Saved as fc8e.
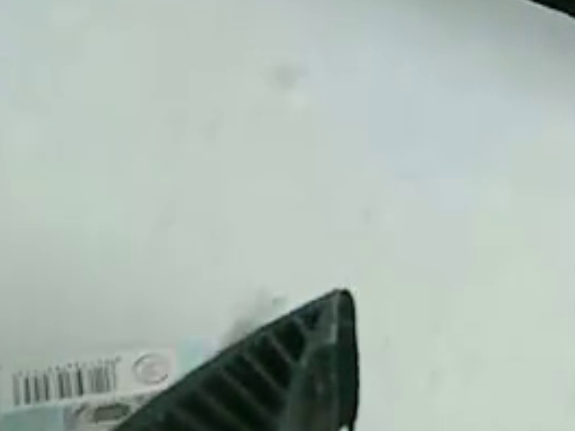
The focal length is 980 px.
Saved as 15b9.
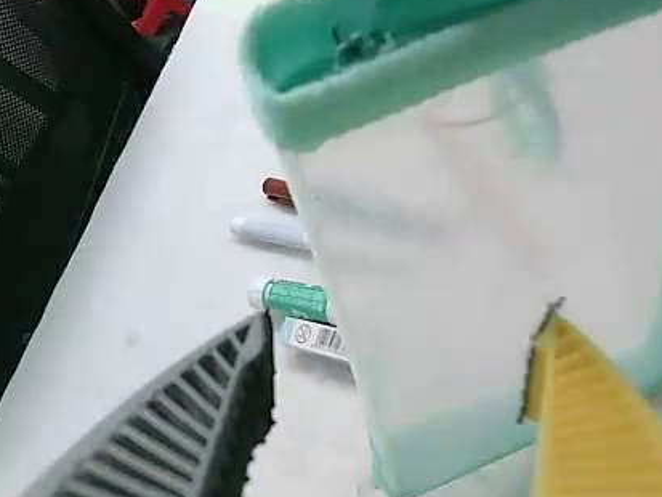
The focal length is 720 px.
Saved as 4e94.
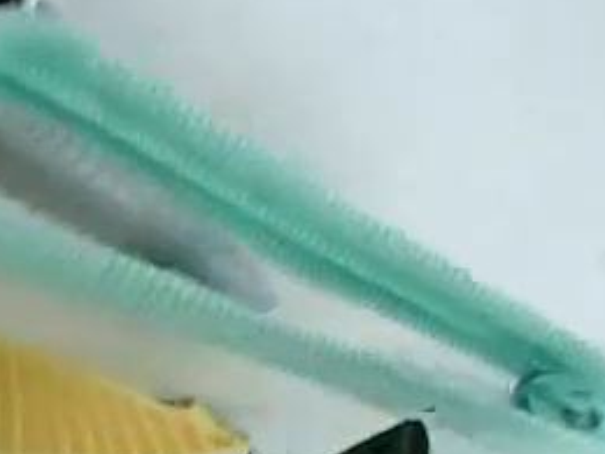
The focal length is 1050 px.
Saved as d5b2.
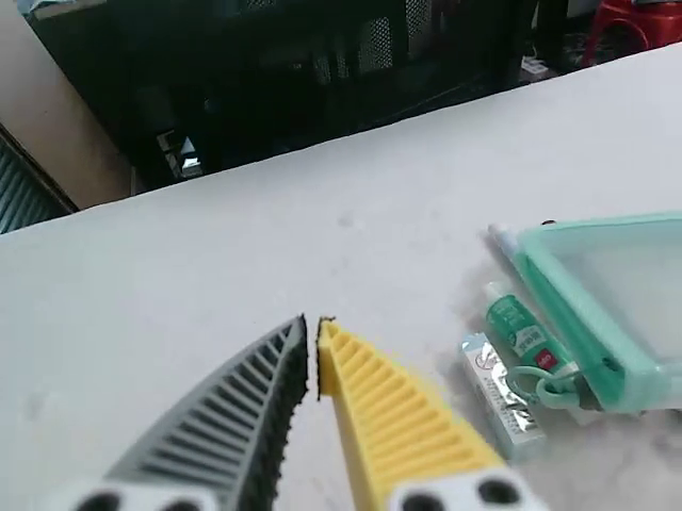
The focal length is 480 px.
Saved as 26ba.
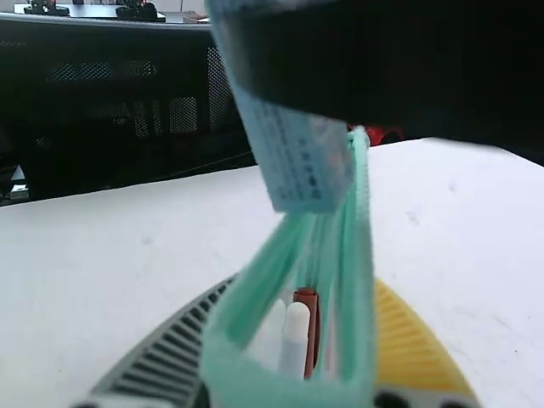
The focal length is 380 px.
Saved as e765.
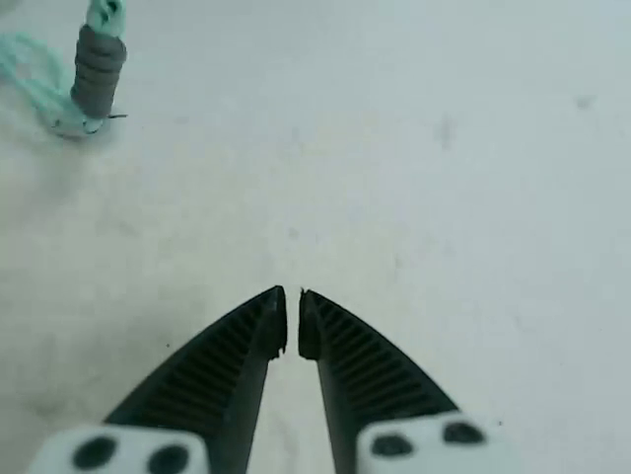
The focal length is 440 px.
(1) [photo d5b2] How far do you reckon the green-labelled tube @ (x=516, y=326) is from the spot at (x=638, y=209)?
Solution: 148 mm
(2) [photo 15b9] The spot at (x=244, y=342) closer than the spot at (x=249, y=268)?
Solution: yes
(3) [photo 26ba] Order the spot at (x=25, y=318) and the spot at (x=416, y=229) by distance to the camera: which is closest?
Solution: the spot at (x=25, y=318)
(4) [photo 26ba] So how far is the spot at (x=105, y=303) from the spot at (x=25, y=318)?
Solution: 63 mm
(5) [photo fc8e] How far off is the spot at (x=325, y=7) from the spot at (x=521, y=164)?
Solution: 118 mm
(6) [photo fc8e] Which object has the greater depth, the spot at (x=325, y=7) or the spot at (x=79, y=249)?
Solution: the spot at (x=325, y=7)
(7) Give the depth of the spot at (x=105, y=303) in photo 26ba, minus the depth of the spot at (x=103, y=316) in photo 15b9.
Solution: -211 mm
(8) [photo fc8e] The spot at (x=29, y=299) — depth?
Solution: 339 mm
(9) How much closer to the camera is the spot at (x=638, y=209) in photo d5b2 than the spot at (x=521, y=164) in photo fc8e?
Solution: 91 mm
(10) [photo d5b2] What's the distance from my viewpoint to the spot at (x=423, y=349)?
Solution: 266 mm
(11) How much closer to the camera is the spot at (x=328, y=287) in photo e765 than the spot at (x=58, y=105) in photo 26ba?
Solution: 290 mm
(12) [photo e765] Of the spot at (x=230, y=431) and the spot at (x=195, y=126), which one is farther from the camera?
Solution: the spot at (x=195, y=126)
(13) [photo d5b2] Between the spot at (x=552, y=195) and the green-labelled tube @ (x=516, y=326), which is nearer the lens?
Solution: the green-labelled tube @ (x=516, y=326)
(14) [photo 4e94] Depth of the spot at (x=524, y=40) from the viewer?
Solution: 475 mm
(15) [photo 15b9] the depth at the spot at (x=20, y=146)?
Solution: 688 mm
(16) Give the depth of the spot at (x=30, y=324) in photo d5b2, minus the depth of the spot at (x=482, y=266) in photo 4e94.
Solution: -79 mm
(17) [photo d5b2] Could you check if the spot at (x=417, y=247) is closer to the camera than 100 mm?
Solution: no
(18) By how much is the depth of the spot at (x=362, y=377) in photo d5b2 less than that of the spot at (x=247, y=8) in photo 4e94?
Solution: 301 mm
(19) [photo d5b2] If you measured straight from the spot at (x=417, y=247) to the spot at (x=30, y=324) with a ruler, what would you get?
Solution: 280 mm
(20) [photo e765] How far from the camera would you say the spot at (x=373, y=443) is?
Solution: 76 mm
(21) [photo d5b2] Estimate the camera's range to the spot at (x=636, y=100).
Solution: 417 mm
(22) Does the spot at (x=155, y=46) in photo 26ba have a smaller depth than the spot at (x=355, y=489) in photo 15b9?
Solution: no
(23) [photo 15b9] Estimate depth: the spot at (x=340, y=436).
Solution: 373 mm
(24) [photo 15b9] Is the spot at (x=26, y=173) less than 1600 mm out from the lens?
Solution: yes
